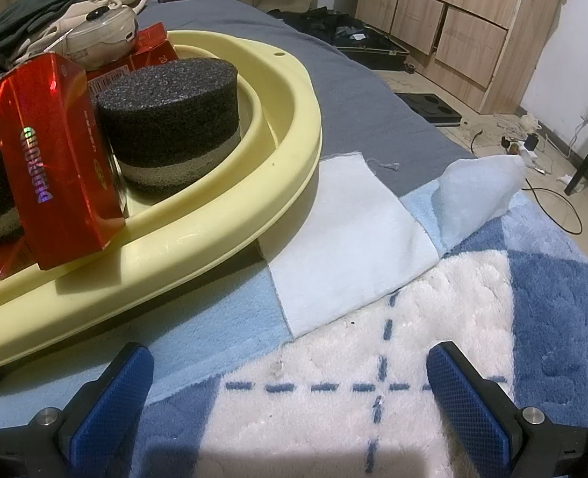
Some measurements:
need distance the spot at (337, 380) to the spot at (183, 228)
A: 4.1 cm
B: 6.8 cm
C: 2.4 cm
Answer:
B: 6.8 cm
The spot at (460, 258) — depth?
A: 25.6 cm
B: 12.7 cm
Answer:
B: 12.7 cm
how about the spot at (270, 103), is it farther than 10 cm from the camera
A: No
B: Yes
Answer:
B: Yes
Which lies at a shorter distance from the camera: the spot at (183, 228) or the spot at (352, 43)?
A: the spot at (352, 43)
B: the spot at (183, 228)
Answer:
B: the spot at (183, 228)
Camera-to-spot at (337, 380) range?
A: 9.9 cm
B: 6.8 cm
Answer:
A: 9.9 cm
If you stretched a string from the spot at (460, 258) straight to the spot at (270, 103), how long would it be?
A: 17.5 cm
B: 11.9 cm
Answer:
B: 11.9 cm
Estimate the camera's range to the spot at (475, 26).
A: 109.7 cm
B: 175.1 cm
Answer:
A: 109.7 cm
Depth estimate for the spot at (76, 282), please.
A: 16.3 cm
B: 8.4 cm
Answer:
B: 8.4 cm
